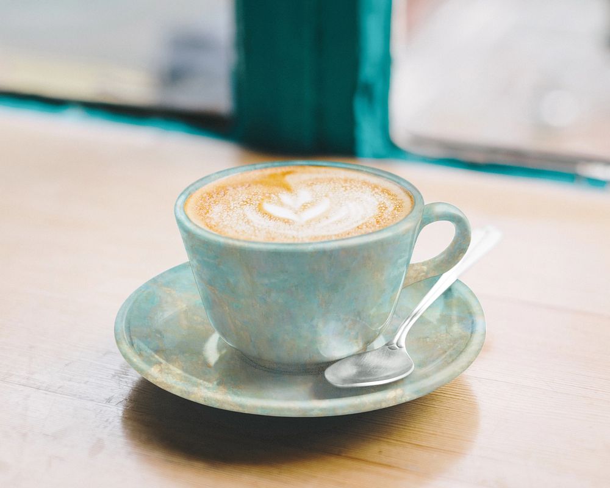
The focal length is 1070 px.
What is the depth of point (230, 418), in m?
0.451
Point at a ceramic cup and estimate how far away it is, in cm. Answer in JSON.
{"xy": [311, 280], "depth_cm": 42.6}
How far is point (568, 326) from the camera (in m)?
0.530
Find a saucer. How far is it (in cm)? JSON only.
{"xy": [249, 388], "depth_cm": 44.4}
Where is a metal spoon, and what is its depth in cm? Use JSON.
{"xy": [394, 349], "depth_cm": 46.1}
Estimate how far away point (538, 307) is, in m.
0.552
